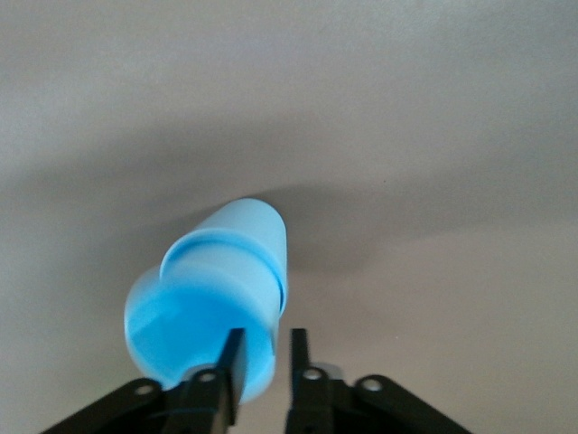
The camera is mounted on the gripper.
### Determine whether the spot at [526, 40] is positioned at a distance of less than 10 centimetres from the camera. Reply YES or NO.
NO

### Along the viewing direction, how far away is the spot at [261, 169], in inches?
That's 10.3 inches.

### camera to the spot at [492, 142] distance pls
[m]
The camera is 0.239 metres from the spot at [492, 142].

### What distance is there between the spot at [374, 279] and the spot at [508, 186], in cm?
12.2 centimetres

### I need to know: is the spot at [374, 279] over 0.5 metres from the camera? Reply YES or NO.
NO

